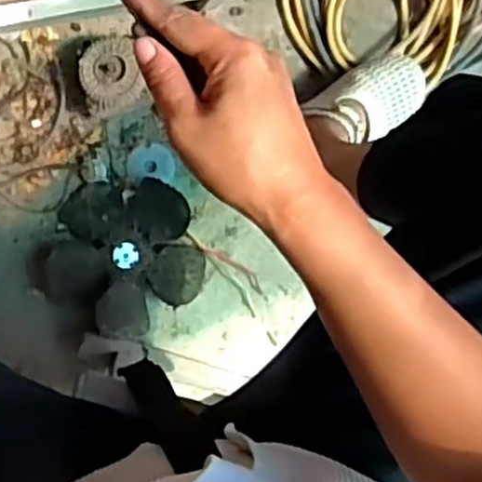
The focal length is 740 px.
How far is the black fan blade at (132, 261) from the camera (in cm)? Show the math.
Edge pixels: (36, 262), (207, 262)
Physical size ≈ 20.9 cm
Size in pixels = 207 − 36 = 171 px
Distance from the camera = focal length × physical size / size in pixels = 740 × 20.9 / 171 = 90.4 cm
